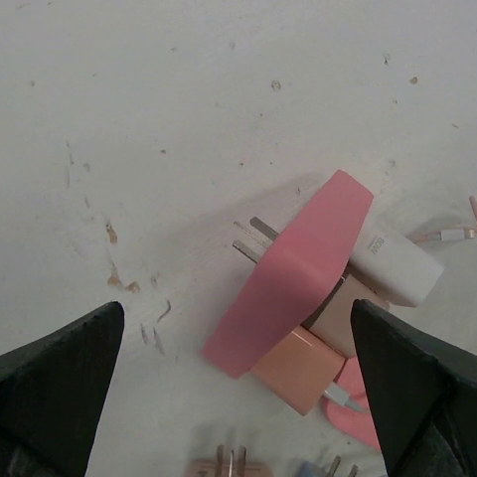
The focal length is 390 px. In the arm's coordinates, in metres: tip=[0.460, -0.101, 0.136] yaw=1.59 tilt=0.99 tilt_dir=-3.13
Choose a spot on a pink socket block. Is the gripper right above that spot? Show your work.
Pink socket block: pixel (300, 268)
Where the gripper would land: (239, 304)
Offset right in the picture: about 0.024 m
Offset up in the picture: about 0.015 m
Picture right, in the arm's axes = (cos(yaw), sin(yaw)) = (cos(1.59), sin(1.59)) = (-0.019, 1.000)
Picture up, in the arm's axes = (-sin(yaw), cos(yaw)) = (-1.000, -0.019)
Move = offset right * picture right + offset up * picture up = 0.024 * (-0.019, 1.000) + 0.015 * (-1.000, -0.019) = (-0.015, 0.024) m
Goal = tip + move = (0.460, -0.101) + (-0.015, 0.024) = (0.445, -0.077) m
Length of the move = sqrt((-0.015)^2 + 0.024^2) = 0.028 m
Lined up (within 0.02 m)? 0.028 >= 0.02, so no
